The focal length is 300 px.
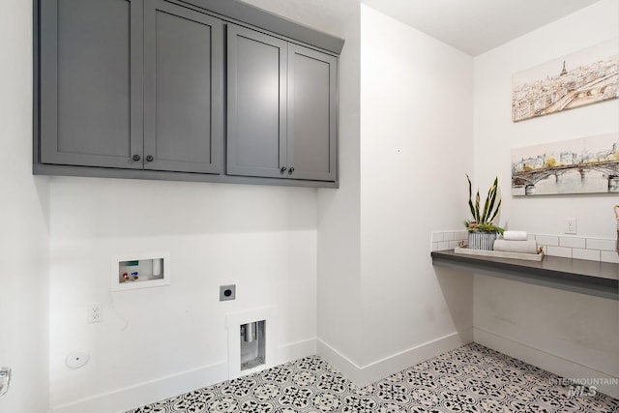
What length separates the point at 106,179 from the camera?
1639 mm

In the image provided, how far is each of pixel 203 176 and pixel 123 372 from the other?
121cm

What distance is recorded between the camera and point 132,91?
1.46 m

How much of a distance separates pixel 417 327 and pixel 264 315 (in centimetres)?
113

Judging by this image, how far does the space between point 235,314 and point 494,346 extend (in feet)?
6.83

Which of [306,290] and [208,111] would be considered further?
[306,290]

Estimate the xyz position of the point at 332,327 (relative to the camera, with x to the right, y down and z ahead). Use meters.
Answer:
(0.17, 0.90, 2.20)

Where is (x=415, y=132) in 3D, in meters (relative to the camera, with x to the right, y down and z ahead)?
(0.77, -0.54, 2.16)

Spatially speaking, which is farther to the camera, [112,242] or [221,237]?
[221,237]

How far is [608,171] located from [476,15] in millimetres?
1306

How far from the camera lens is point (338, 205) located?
6.97ft

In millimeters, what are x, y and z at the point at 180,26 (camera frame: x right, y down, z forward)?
(-684, -953, 1571)

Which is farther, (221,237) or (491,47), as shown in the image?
(491,47)

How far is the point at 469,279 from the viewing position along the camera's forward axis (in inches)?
99.5

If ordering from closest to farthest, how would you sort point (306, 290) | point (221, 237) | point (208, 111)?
point (208, 111)
point (221, 237)
point (306, 290)

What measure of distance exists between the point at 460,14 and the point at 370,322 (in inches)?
84.7

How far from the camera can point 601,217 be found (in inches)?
73.5

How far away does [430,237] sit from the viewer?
2.26 meters

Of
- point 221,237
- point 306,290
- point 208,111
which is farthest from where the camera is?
point 306,290

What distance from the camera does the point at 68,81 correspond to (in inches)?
52.6

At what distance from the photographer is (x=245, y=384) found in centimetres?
193

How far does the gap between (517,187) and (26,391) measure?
3.08m

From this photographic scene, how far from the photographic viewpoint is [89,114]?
1.38m
